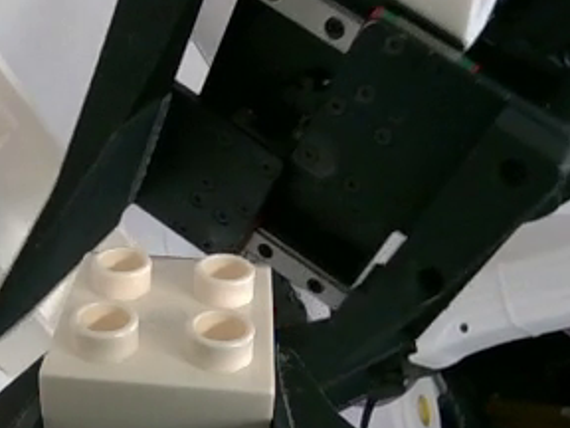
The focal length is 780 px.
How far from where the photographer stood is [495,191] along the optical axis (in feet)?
0.631

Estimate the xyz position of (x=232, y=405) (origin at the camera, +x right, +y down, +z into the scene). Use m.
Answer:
(-0.007, 0.026, 0.106)

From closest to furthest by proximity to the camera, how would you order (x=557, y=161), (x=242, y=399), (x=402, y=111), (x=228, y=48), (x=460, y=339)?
(x=242, y=399) → (x=557, y=161) → (x=402, y=111) → (x=228, y=48) → (x=460, y=339)

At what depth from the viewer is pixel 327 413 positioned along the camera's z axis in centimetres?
10.9

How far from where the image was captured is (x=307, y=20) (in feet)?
0.707

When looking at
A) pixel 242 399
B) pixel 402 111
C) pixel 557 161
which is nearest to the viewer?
pixel 242 399

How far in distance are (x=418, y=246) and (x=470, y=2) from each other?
0.194ft

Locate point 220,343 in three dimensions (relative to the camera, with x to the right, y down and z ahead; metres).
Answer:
(-0.009, 0.018, 0.107)

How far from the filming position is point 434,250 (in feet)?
0.655

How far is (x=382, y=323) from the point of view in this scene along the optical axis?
0.201m

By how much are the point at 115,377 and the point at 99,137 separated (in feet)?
0.383

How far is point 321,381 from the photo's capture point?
0.654ft

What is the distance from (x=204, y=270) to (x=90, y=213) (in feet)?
0.347

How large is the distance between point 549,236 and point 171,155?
0.377 metres

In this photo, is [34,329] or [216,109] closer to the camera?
[216,109]

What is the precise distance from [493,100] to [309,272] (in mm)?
80

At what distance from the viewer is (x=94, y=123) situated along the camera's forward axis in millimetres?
210

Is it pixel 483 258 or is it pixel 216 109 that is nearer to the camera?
pixel 483 258

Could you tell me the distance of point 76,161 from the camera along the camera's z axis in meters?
0.208

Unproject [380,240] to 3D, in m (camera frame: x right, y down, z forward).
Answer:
(0.028, 0.008, 0.236)

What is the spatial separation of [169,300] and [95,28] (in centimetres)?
51.8

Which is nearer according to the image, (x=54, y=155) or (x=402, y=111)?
(x=402, y=111)

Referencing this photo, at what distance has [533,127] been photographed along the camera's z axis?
191 mm
